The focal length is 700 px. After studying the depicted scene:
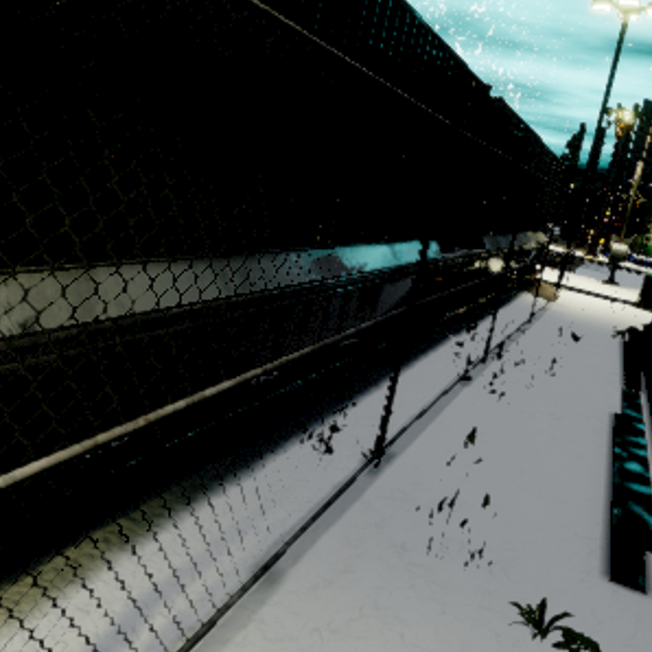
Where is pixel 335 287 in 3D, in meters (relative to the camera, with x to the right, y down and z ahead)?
(0.10, -0.35, 6.19)

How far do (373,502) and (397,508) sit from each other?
20 cm

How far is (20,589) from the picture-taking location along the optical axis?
3.68 meters

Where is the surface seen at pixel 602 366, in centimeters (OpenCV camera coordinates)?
(511, 72, 1286)

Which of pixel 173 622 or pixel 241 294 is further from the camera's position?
pixel 241 294

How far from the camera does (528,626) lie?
4.53 meters

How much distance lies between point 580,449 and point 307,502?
13.5 feet

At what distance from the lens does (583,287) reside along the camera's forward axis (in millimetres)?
24692

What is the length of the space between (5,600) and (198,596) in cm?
98

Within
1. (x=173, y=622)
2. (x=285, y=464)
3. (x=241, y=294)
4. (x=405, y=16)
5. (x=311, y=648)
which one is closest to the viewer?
(x=173, y=622)

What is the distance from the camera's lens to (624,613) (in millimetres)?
4926

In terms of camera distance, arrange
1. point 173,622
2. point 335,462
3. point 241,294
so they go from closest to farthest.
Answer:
point 173,622 < point 241,294 < point 335,462

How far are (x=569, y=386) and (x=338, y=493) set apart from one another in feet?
21.5

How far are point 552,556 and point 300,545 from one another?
6.62 feet

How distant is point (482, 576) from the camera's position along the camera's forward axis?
5029 mm

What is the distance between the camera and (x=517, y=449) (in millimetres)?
7668

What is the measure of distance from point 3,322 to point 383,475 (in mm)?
4083

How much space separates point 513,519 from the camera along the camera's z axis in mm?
5993

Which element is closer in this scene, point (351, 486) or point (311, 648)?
point (311, 648)

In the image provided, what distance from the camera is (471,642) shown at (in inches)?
170

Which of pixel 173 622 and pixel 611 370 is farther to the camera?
pixel 611 370

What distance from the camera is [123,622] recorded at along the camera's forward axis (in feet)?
12.0

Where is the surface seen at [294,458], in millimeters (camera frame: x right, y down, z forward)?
(-249, 1070, 5887)
